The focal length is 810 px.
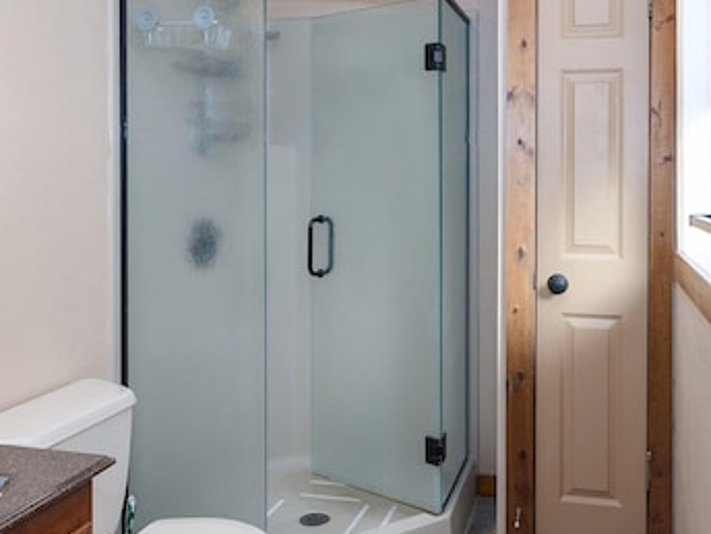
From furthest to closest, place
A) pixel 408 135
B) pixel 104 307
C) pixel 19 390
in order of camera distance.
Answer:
pixel 408 135 → pixel 104 307 → pixel 19 390

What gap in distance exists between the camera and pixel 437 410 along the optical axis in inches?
119

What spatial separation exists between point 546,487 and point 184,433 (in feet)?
4.07

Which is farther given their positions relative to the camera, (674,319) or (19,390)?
(674,319)

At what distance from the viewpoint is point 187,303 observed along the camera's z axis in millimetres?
2608

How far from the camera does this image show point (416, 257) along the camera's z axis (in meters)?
3.05

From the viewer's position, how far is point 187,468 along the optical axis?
2.60 meters

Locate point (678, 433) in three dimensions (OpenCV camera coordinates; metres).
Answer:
(0.99, 0.51, 2.51)

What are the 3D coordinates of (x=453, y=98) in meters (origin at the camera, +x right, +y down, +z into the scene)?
(0.37, -0.64, 3.08)

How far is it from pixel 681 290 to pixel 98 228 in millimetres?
1726

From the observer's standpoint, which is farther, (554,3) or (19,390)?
(554,3)

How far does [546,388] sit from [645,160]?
0.83 m

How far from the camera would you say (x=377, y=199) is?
10.2 ft

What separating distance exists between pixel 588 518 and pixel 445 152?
4.49ft

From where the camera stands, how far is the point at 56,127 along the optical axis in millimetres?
2170

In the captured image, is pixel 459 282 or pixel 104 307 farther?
pixel 459 282

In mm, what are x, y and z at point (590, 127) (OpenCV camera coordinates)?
(779, -464, 2688)

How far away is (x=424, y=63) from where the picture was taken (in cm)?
292

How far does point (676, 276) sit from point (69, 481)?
1.89 metres

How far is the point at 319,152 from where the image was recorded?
3179 mm

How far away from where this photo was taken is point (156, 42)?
98.2 inches

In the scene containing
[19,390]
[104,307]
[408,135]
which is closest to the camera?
[19,390]

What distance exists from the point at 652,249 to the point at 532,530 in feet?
3.42
